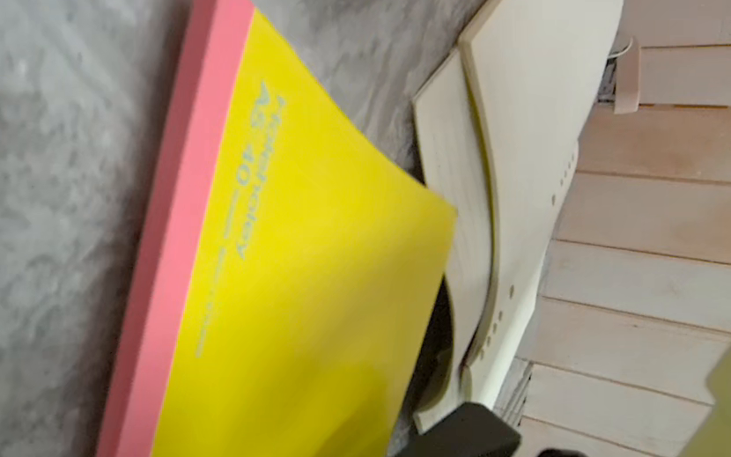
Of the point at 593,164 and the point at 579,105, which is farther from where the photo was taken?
the point at 593,164

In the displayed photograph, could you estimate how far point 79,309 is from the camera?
0.079 m

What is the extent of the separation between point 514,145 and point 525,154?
2.2cm

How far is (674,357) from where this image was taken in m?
0.764

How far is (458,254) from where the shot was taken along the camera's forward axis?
24.7cm

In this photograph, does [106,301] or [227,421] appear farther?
[227,421]

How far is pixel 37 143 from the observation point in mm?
69

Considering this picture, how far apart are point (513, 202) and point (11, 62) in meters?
0.256

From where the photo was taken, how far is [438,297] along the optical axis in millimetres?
263

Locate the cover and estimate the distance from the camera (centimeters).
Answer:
[306, 316], 14.2 centimeters

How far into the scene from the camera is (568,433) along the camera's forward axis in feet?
2.672

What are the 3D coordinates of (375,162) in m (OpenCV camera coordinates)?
(0.001, -0.015, 0.163)

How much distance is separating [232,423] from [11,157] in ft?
0.241

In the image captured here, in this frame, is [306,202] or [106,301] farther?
[306,202]

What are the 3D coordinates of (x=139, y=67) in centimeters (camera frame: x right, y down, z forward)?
(-3.3, -2.2, 8.5)

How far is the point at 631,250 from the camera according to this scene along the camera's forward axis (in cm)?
76.0

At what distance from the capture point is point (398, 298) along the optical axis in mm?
205

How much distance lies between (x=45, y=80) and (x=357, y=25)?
0.096 m
